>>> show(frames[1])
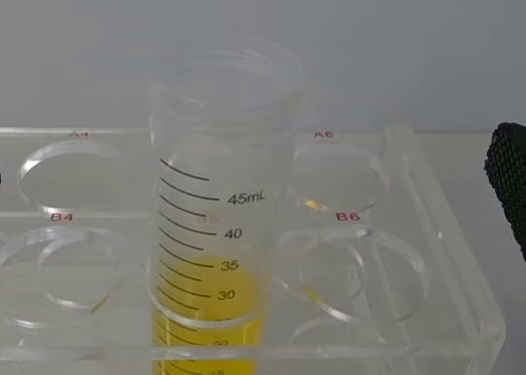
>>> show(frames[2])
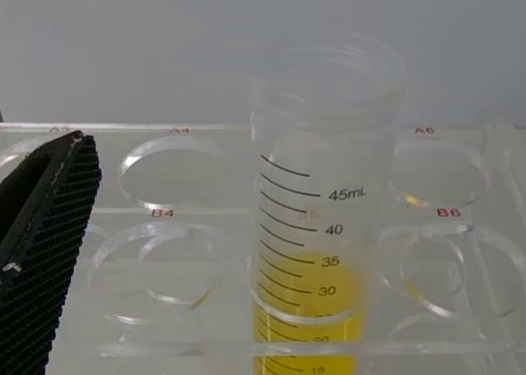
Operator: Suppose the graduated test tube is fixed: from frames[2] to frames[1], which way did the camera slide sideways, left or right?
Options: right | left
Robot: right
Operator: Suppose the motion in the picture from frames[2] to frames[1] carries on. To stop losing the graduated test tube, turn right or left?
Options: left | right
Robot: left
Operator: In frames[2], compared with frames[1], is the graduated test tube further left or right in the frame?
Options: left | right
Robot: right
